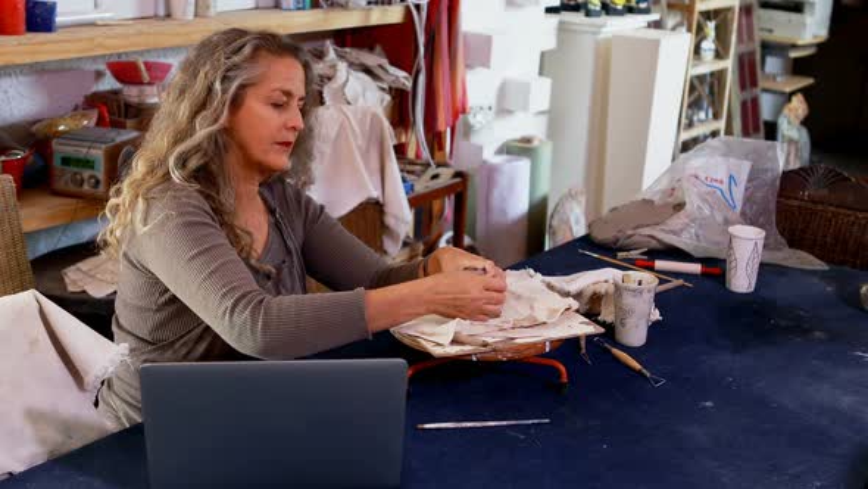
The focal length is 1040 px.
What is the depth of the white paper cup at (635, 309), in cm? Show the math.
Edge pixels: (636, 271), (632, 347)
Real size across the view ~ 14.6 cm
Size in the image = sqrt((636 - 632)**2 + (347 - 271)**2) = 76 px
Distance = focal length * real size / size in the image = 1040 * 14.6 / 76 = 199.8 cm
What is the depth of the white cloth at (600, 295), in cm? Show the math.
Edge pixels: (542, 276), (661, 318)
Real size across the view ~ 26.1 cm
Size in the image = sqrt((661 - 542)**2 + (318 - 276)**2) = 126 px
Distance = focal length * real size / size in the image = 1040 * 26.1 / 126 = 215.4 cm
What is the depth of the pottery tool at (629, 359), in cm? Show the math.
Edge pixels: (594, 337), (662, 384)
Real size across the view ~ 15.2 cm
Size in the image = sqrt((662 - 594)**2 + (384 - 337)**2) = 83 px
Distance = focal length * real size / size in the image = 1040 * 15.2 / 83 = 190.5 cm
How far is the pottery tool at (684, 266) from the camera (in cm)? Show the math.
Edge pixels: (633, 262), (723, 271)
Real size across the view ~ 21.1 cm
Size in the image = sqrt((723 - 633)**2 + (271 - 262)**2) = 90 px
Distance = focal length * real size / size in the image = 1040 * 21.1 / 90 = 243.8 cm
